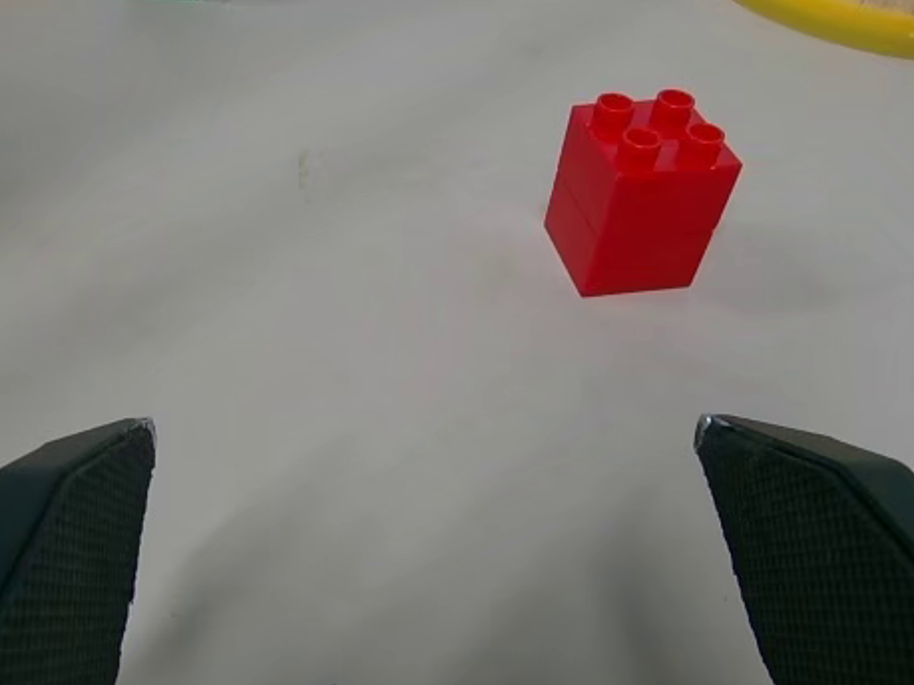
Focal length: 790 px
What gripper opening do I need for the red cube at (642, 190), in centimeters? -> 3.9 cm or so.
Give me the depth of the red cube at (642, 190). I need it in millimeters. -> I'd estimate 169 mm.
